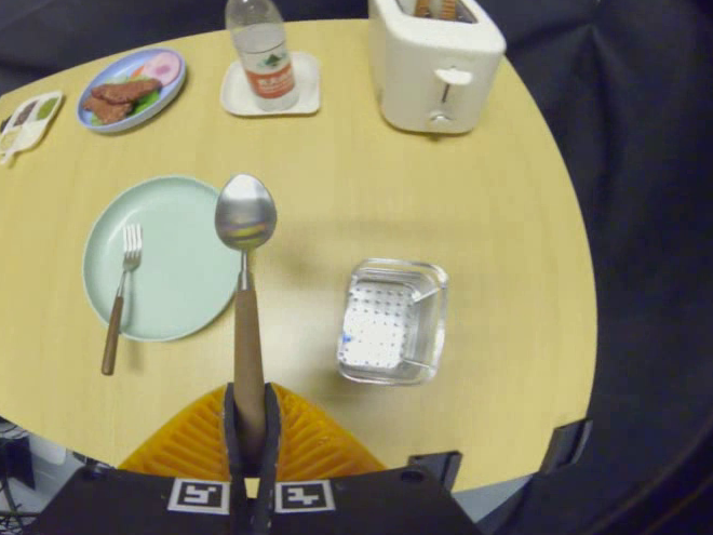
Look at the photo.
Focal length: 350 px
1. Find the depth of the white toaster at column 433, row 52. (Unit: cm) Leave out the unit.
26.2
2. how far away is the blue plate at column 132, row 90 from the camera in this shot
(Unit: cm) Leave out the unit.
38.6
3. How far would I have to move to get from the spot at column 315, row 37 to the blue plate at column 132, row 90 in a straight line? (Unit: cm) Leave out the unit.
33.1
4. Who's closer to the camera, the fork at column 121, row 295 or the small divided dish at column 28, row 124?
fork
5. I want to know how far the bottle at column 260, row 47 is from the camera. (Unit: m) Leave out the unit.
0.286
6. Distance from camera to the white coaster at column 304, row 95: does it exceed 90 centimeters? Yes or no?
No
